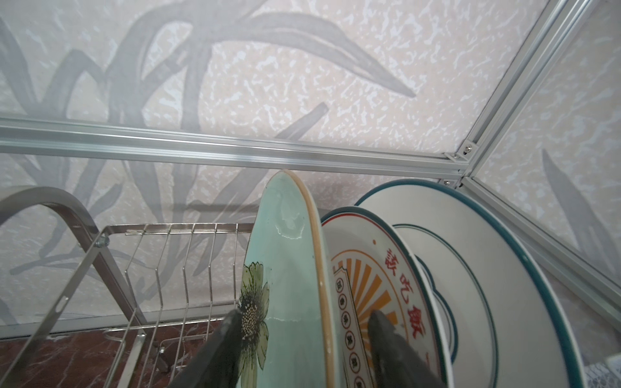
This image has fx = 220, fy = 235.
gripper has to go left to reach the cloud-outline plate at <470, 269>?
=> no
What advance is still needed to bring the fingertips level with the cloud-outline plate at <470, 269>?
=> about 39 mm
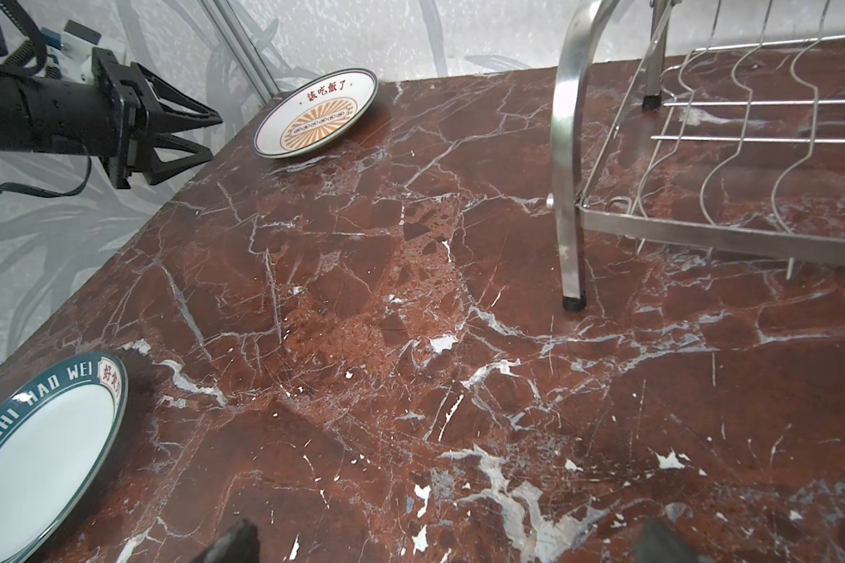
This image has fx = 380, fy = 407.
gripper has to go left to reach the teal-lettered plate at <23, 483>?
=> yes
What advance is still needed to bring the fingertips level with the teal-lettered plate at <23, 483>?
=> about 172 mm
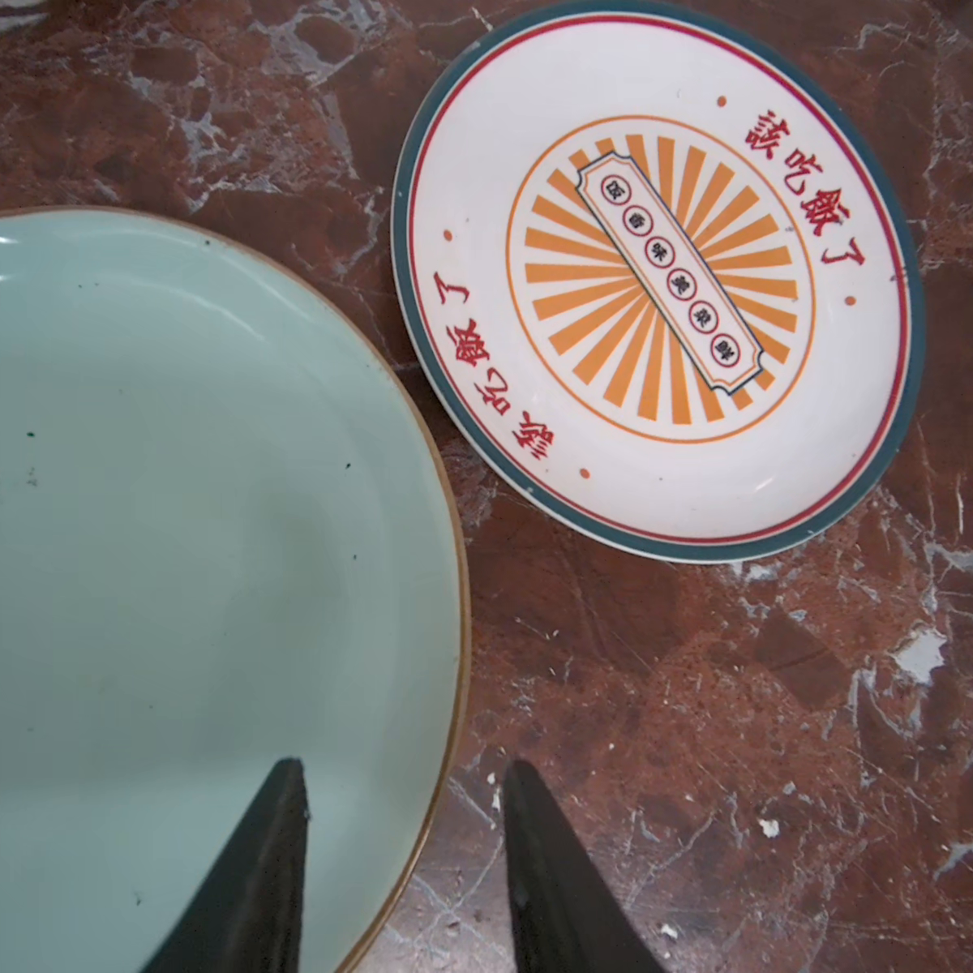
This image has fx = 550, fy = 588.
gripper has to go left to reach the sunburst plate at <656, 280>?
=> no
What advance is still needed to bring the fingertips level with the sunburst plate at <656, 280>?
=> about 132 mm
